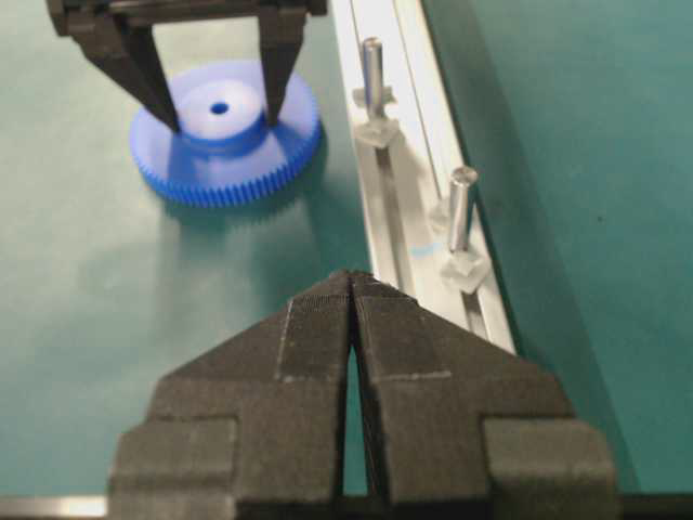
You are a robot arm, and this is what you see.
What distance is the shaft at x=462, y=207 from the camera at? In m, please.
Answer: 0.336 m.
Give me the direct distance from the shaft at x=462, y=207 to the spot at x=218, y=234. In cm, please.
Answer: 17.3 cm.
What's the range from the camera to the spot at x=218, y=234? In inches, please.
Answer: 17.5 in.
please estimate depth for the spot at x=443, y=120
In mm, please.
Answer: 459 mm.
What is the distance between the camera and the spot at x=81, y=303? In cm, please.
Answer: 42.2 cm.
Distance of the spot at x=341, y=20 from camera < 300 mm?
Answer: No.
